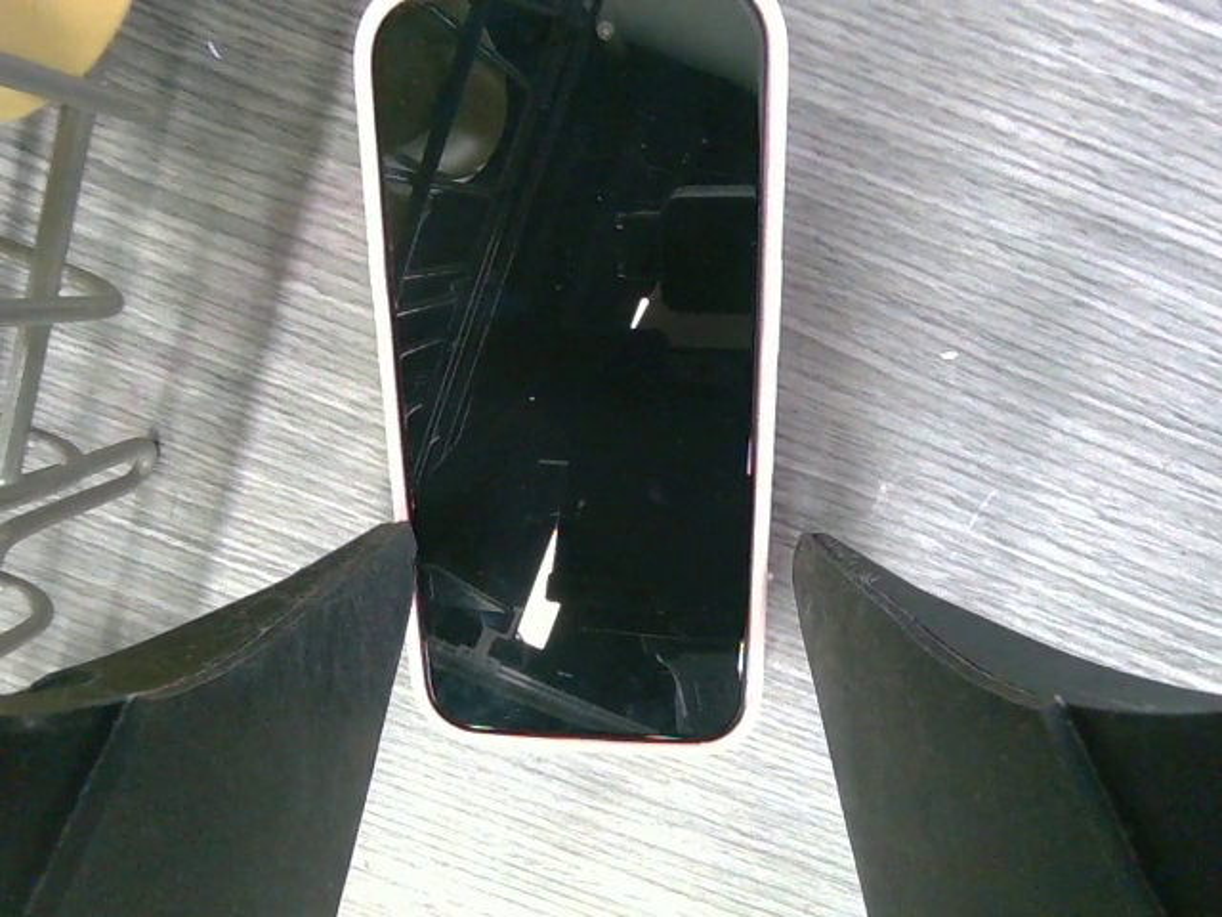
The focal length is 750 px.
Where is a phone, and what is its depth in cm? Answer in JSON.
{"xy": [575, 157], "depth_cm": 13.5}
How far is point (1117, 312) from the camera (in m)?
0.141
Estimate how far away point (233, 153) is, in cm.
14.7
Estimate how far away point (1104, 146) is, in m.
0.134
